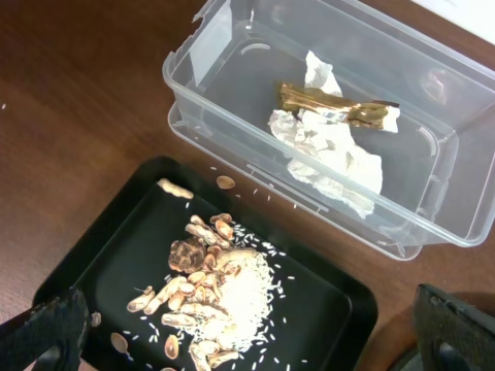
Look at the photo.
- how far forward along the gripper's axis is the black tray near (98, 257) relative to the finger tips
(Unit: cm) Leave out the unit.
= 19.5
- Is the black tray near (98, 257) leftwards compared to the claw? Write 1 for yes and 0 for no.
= 1
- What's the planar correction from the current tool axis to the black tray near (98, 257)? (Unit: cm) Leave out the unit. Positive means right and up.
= [-15.3, -13.6]
